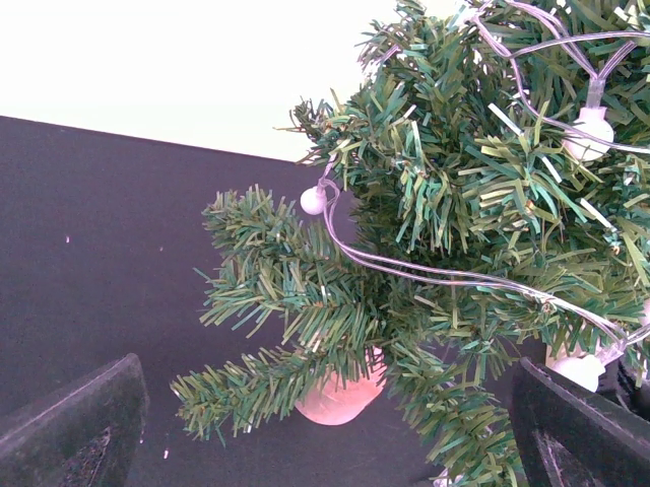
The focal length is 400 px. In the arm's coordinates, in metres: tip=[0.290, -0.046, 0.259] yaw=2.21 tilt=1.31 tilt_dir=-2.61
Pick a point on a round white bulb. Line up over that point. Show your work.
Round white bulb: at (315, 198)
Going straight down, the gripper lands: below the image
Error right in the image ≈ 0.007 m
Error up in the image ≈ 0.137 m
Image right, in the arm's axes = (cos(yaw), sin(yaw)) = (cos(2.21), sin(2.21)) = (-0.597, 0.803)
Image up, in the arm's axes = (-sin(yaw), cos(yaw)) = (-0.803, -0.597)
Move = error right · image right + error up · image up = 0.007 · (-0.597, 0.803) + 0.137 · (-0.803, -0.597) = (-0.114, -0.076) m
New position = tip + move = (0.290, -0.046) + (-0.114, -0.076) = (0.176, -0.122) m
Distance to move = √((-0.114)² + (-0.076)²) = 0.137 m
Already lined up (within 0.02 m)? 0.137 ≥ 0.02, so no
